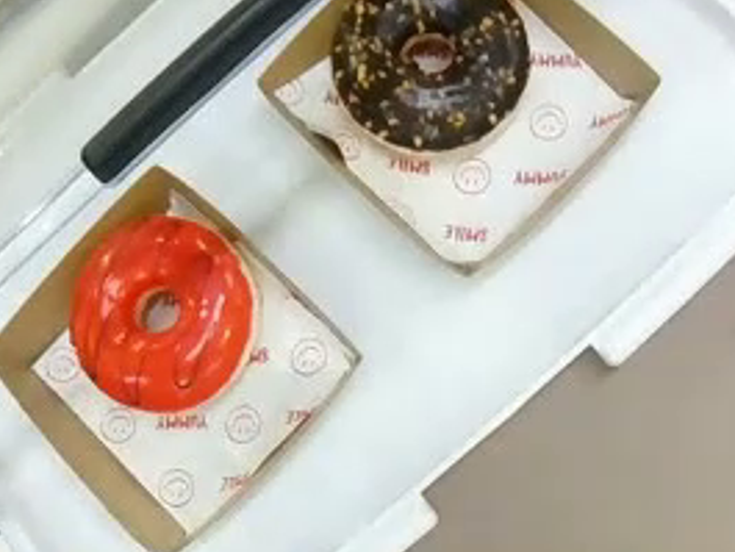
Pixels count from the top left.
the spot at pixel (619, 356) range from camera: 42.5cm.
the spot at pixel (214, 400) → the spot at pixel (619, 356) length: 18.8cm.
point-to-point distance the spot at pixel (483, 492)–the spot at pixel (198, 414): 14.0cm.
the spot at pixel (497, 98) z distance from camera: 45.2cm.
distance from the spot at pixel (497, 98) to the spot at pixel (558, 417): 14.5cm.
